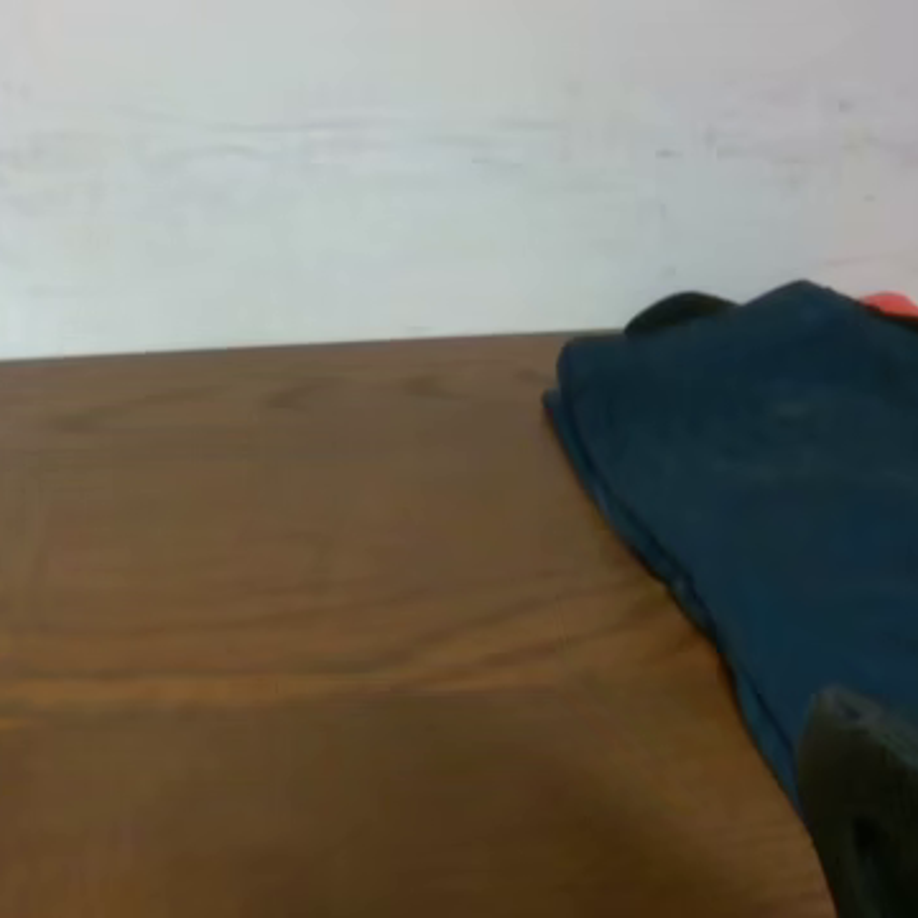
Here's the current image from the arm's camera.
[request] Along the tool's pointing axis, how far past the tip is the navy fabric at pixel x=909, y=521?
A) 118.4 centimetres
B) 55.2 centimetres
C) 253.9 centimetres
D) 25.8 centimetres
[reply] D)
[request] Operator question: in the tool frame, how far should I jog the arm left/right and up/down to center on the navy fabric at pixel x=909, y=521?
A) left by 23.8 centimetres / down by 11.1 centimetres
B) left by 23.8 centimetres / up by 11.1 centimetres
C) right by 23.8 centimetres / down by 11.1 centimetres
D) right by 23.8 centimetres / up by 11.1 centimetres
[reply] C)
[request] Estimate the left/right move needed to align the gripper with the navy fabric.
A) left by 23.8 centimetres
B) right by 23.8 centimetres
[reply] B)
